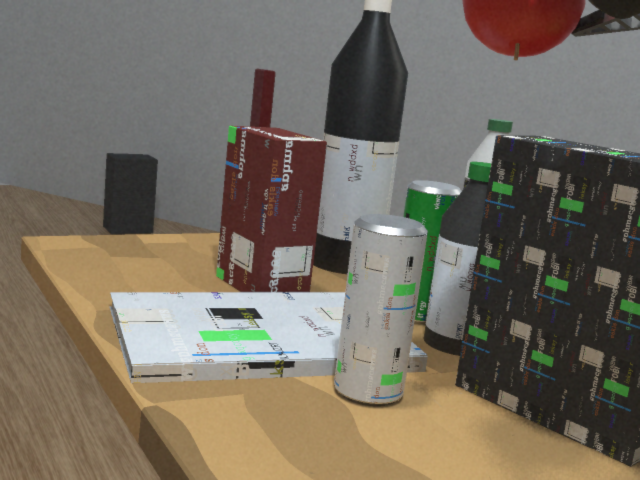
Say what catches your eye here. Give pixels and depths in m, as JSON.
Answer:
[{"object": "box", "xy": [270, 210], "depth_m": 0.758}, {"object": "book", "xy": [231, 335], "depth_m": 0.648}]

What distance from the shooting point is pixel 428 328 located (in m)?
0.720

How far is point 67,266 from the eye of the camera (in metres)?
0.827

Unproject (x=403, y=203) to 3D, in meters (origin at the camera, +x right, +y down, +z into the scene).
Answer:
(0.397, -0.174, 3.786)

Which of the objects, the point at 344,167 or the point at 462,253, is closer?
the point at 462,253

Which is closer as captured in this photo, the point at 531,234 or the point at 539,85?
the point at 531,234

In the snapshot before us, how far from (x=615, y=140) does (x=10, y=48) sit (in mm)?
3366

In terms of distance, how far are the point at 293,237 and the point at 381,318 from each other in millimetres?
238

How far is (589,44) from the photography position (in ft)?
10.923

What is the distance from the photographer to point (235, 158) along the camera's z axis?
80.5cm

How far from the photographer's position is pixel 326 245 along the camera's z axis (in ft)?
3.015

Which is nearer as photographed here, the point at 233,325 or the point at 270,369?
the point at 270,369

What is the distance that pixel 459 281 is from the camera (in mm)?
689

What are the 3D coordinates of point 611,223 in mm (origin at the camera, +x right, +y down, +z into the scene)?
(194, -11, 529)

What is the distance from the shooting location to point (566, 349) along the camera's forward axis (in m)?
0.561

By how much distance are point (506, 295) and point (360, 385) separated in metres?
0.128

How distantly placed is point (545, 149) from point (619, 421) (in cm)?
19.2

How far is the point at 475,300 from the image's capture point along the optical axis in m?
0.614
